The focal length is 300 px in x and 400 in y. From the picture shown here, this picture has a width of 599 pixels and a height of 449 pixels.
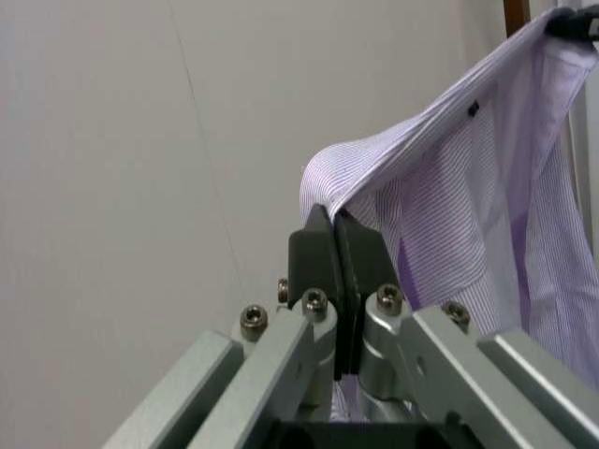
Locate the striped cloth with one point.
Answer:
(468, 205)

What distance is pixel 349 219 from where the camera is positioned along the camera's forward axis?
134 millimetres
